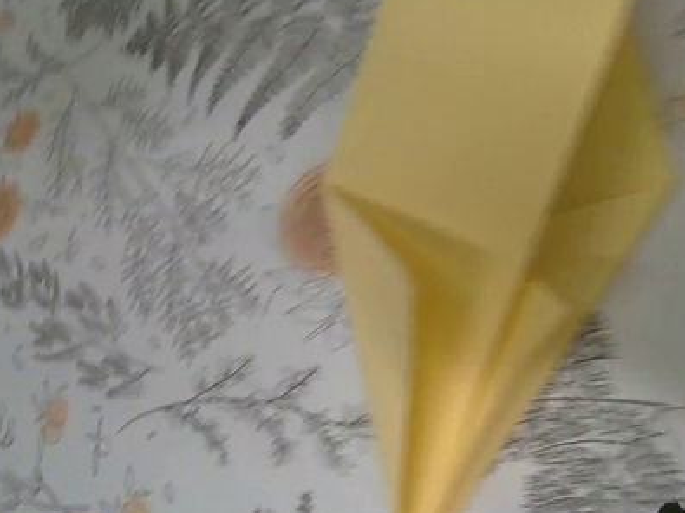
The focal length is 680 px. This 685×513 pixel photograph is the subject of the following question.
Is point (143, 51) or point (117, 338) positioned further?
point (143, 51)

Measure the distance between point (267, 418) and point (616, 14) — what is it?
160 millimetres

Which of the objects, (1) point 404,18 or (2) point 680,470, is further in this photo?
(1) point 404,18

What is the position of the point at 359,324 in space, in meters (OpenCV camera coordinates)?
(0.006, 0.021, 0.211)

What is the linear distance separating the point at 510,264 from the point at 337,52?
11.8cm

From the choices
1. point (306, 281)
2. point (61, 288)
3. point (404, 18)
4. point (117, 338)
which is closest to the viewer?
point (404, 18)

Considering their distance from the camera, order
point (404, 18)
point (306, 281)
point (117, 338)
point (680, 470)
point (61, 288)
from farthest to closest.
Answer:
point (61, 288), point (117, 338), point (306, 281), point (404, 18), point (680, 470)

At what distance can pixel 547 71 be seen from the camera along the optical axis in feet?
0.55

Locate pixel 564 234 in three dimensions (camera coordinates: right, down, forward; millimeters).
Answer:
(62, -6, 186)

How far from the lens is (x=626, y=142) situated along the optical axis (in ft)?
0.63

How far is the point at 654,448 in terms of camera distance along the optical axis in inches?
6.79

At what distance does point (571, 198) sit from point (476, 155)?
31mm

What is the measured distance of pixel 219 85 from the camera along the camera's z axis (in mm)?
272

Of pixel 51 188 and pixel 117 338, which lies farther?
pixel 51 188

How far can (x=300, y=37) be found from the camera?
0.850ft

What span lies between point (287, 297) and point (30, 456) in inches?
5.20

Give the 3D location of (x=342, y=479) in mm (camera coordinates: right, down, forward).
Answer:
(0, 70, 211)

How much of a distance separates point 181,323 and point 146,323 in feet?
0.06

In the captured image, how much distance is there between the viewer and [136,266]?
0.890ft

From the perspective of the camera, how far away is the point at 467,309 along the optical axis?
0.18 metres

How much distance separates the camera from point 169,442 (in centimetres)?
24.5

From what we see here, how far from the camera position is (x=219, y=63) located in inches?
10.83
